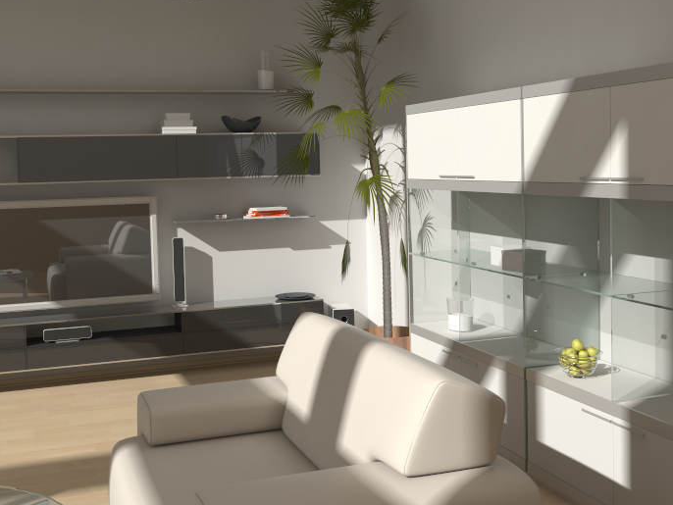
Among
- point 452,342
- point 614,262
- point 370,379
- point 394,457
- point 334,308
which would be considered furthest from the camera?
point 334,308

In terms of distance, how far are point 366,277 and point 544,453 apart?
303 cm

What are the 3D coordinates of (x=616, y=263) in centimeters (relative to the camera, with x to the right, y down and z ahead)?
(106, 4, 332)

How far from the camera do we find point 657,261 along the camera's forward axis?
3.39m

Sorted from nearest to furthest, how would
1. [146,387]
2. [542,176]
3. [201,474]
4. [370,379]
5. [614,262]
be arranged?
[370,379]
[201,474]
[614,262]
[542,176]
[146,387]

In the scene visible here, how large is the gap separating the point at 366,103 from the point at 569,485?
2.79m

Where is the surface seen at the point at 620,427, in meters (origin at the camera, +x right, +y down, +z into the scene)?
(1.07, 0.66, 3.34)

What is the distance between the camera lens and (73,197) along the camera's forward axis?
5.91 m

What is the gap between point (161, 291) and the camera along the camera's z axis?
20.3 feet

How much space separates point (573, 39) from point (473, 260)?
3.93 feet

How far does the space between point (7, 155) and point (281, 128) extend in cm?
191

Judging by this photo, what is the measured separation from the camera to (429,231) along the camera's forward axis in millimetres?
5060

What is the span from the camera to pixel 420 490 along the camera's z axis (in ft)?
7.70

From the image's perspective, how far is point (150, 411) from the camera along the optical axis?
3.19 meters

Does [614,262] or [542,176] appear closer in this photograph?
[614,262]

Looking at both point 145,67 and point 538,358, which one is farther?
point 145,67

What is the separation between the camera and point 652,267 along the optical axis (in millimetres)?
3383

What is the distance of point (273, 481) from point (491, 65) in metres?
3.08

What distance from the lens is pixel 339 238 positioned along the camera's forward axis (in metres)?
6.61

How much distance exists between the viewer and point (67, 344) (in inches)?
224

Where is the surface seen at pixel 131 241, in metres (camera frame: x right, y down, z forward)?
(-1.41, -0.08, 5.98)

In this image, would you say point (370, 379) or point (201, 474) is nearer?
point (370, 379)

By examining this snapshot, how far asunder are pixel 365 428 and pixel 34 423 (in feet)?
9.89
